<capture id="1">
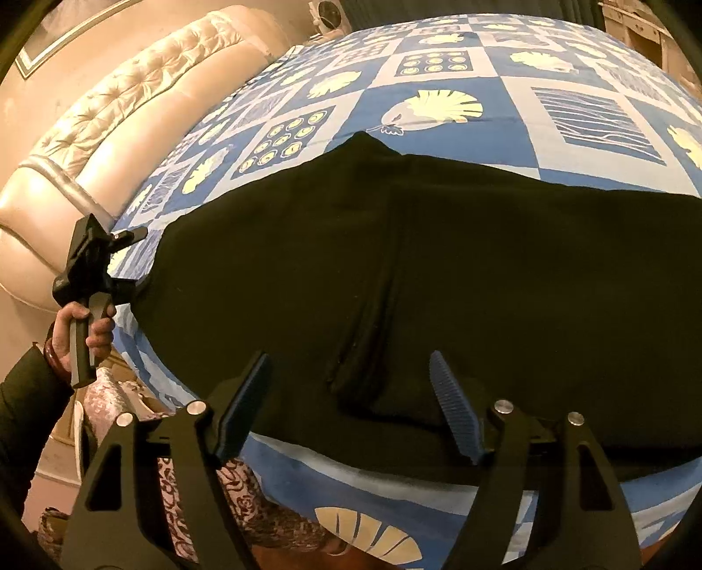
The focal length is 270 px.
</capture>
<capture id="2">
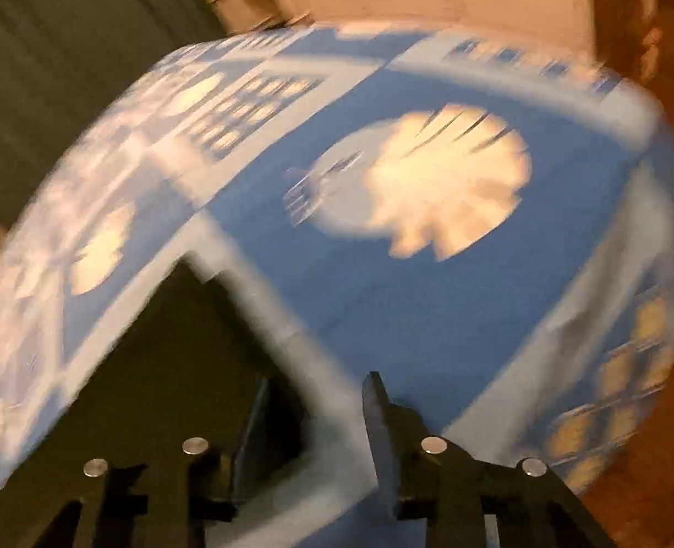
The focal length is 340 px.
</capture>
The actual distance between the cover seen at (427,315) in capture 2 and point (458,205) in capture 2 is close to seven centimetres.
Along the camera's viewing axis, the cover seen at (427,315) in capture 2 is fifteen centimetres out.
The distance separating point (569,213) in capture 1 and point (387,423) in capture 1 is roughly seventeen centimetres.
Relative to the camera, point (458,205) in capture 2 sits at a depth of seventeen centimetres.
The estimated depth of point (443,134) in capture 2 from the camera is twenty-one centimetres.
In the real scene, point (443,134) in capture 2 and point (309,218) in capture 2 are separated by eleven centimetres, point to point.
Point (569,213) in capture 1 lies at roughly thirteen centimetres from the camera.
